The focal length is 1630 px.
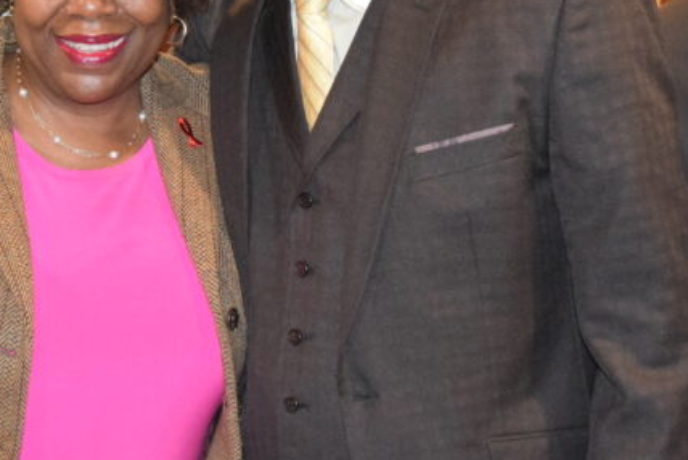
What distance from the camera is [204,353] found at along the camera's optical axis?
1.95 m

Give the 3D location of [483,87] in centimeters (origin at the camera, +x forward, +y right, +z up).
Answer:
(174, 15, 15)

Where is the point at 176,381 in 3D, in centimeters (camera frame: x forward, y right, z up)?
(194, -20, -18)

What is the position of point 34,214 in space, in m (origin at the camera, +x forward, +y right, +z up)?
(1.93, -0.37, 0.02)

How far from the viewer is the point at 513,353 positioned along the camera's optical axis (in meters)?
1.77

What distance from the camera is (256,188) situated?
75.4 inches

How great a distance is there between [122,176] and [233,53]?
21 cm

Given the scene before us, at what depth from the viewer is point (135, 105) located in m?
2.07

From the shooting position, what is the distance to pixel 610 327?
173cm

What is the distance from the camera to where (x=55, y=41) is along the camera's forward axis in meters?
1.94

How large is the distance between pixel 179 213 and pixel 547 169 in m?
0.47

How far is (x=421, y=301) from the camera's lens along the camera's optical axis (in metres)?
1.75

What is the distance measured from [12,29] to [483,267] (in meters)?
0.72

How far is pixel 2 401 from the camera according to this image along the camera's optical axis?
1.85 m

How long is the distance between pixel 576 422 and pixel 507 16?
454 millimetres

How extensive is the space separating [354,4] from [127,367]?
1.65 feet

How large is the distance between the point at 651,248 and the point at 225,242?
53cm

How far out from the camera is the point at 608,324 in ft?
5.69
